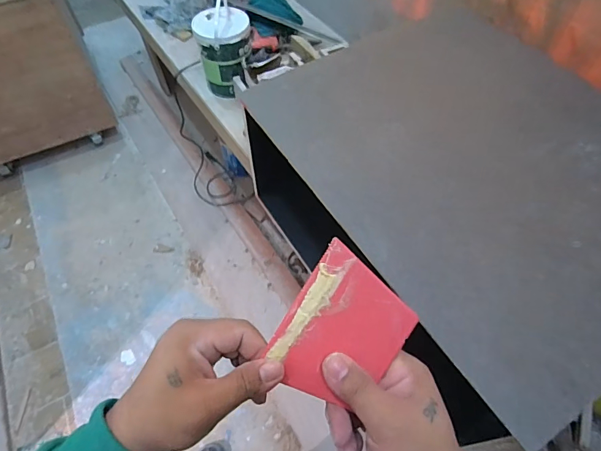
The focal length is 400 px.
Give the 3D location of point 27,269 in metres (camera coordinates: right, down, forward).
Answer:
(-1.055, 0.172, 1.531)

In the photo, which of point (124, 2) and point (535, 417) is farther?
point (124, 2)

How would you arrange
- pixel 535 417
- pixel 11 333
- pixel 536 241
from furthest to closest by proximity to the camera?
1. pixel 11 333
2. pixel 536 241
3. pixel 535 417

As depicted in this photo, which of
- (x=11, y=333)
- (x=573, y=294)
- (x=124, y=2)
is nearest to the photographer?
(x=573, y=294)

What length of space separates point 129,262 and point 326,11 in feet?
4.344

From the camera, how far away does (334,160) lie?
71.3cm

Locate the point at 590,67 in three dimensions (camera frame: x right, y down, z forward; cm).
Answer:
(64.0, -35.0, 87.6)

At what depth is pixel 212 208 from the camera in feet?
5.324

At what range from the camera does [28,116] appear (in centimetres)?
153.7

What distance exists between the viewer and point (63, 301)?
1.437m

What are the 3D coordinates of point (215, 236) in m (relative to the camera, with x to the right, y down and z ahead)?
(-0.335, 0.045, 1.563)

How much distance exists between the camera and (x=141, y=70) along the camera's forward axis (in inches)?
81.21

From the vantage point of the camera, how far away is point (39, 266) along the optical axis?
5.015 feet

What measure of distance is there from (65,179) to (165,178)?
1.383 feet

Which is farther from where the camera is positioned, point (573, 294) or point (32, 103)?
point (32, 103)

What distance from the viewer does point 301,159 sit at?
2.348ft

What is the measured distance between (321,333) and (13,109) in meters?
1.705

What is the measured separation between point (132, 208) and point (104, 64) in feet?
3.115

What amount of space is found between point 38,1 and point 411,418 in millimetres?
1689

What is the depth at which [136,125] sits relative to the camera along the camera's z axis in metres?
1.884

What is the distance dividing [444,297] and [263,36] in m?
1.157

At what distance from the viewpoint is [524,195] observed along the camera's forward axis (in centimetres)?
65.1

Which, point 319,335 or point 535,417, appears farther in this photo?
point 535,417
